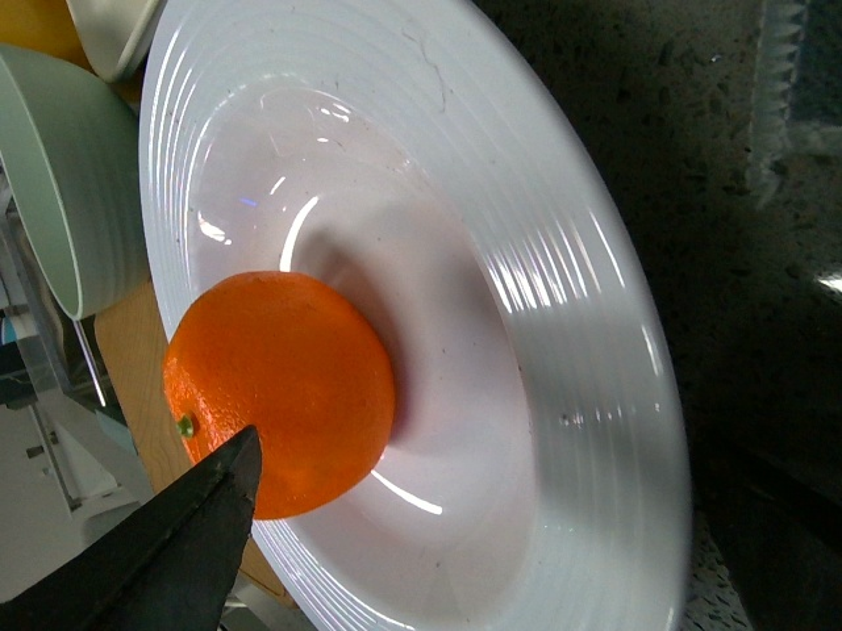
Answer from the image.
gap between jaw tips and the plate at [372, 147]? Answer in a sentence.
It measures 0.075m.
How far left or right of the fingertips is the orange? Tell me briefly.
0.047m to the left, approximately.
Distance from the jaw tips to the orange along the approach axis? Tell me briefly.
Something like 0.039m.
